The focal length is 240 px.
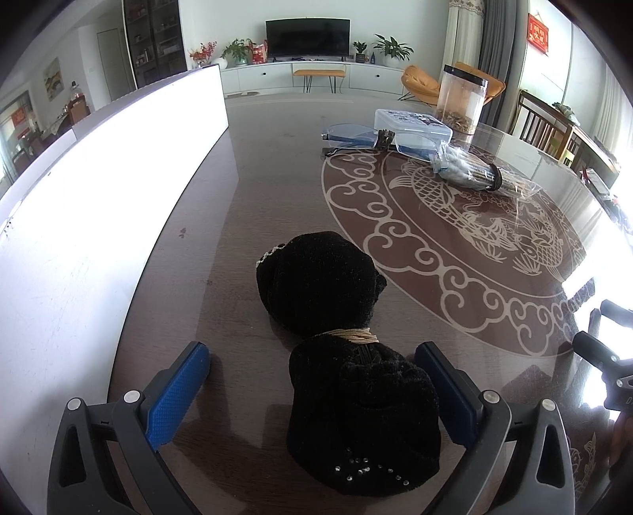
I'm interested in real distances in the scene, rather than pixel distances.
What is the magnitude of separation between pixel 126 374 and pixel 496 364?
0.711 ft

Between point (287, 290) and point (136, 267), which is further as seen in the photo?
point (136, 267)

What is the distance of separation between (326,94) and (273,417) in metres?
0.528

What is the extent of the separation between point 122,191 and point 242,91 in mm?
2887

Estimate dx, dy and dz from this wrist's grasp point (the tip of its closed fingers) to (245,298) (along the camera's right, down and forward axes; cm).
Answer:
(-3.6, -2.1, 0.2)

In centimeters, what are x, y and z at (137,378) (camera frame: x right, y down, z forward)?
(-9.7, 5.8, 10.3)

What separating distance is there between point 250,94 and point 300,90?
0.547m

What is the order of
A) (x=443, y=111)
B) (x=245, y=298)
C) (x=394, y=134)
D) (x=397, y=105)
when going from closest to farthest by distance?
(x=245, y=298), (x=394, y=134), (x=443, y=111), (x=397, y=105)

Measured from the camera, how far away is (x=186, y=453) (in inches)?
3.25

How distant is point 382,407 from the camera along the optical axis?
67 mm

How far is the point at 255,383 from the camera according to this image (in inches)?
4.19

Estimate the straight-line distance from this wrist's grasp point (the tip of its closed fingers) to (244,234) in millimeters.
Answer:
83

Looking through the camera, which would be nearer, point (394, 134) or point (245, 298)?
point (245, 298)

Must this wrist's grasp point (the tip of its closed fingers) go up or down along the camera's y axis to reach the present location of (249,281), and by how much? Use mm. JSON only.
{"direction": "up", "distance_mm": 31}

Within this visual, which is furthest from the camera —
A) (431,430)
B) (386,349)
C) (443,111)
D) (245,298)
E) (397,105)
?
(397,105)

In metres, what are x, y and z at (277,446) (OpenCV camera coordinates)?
(-0.015, 0.077, 0.089)

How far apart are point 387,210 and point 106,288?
20.0cm

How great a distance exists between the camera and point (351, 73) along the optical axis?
6.190 ft

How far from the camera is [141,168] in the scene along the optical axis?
12.8cm

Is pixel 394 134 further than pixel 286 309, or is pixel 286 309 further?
pixel 394 134

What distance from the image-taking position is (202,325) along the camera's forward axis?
4.85 inches

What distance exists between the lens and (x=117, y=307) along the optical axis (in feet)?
0.375

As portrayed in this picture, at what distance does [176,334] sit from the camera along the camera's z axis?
0.119 metres

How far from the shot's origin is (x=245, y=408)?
99 mm

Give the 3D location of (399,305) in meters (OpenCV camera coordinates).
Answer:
(0.050, 0.017, 0.130)

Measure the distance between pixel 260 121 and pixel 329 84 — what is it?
8.001ft

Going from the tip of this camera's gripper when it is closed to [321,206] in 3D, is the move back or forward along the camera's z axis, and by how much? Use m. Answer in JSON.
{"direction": "forward", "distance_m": 0.047}
